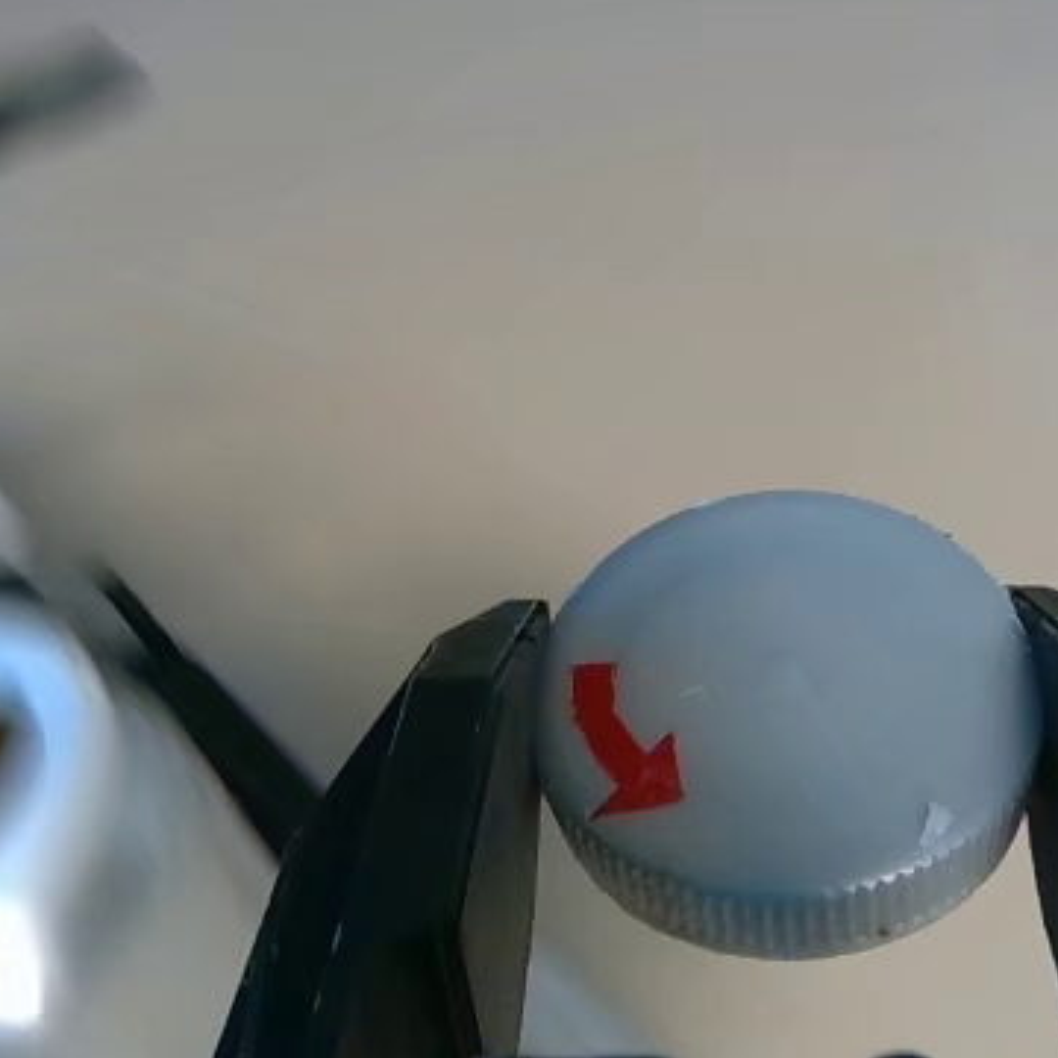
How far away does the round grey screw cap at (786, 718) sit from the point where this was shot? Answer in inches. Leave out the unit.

4.5

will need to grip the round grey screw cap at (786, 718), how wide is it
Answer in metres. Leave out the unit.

0.050

